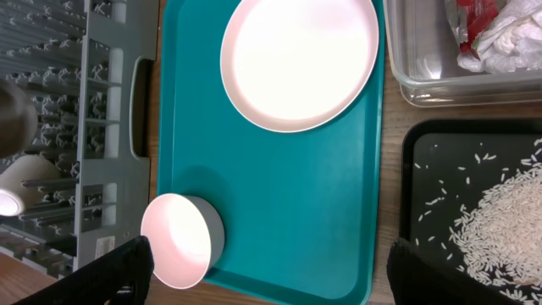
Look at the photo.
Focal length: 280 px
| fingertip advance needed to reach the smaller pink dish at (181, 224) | 24 cm |
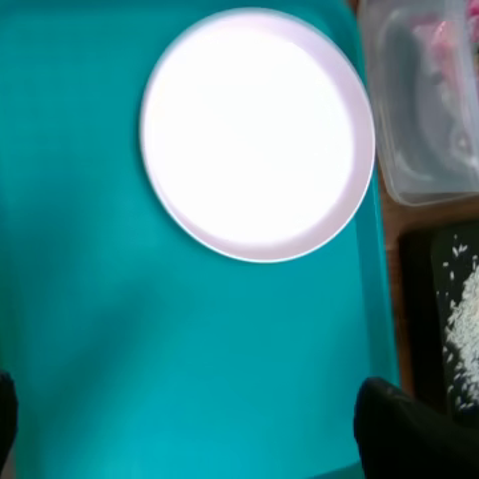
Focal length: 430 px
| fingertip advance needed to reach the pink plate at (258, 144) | 26 cm |
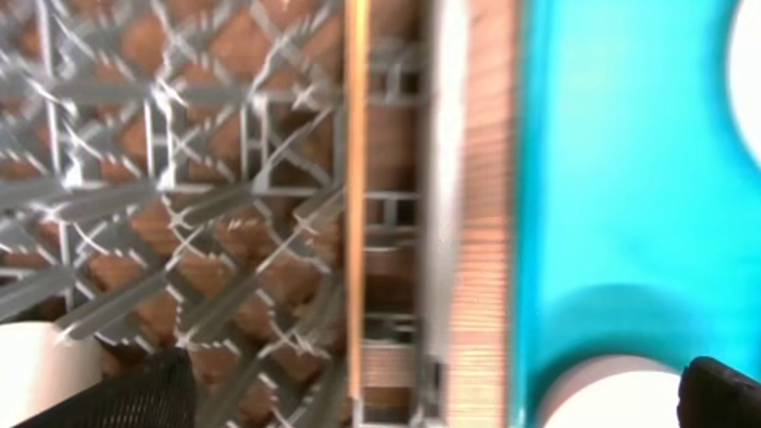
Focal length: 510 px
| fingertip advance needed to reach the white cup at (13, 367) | 10 cm |
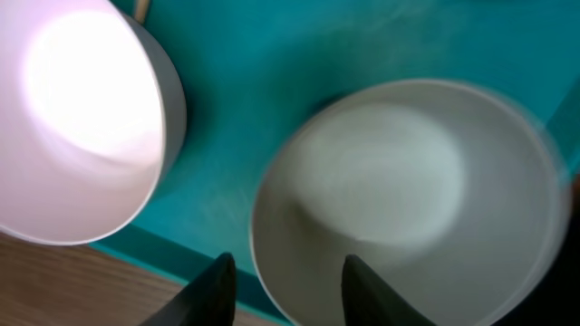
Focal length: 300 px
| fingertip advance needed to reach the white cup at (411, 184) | 6 cm |
